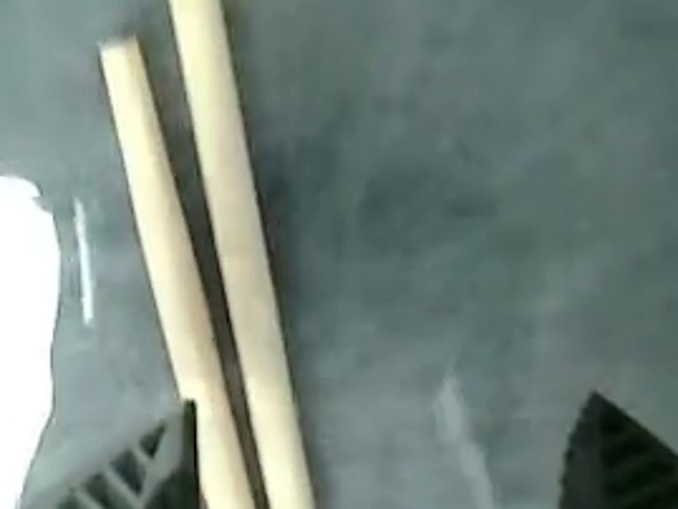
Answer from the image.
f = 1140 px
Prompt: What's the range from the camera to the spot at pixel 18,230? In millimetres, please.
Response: 137 mm

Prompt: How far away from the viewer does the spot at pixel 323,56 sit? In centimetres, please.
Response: 13.4 cm

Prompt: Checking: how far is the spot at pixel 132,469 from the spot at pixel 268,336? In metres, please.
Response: 0.032 m

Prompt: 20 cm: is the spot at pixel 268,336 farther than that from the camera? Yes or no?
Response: no

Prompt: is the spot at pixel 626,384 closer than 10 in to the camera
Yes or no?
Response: yes

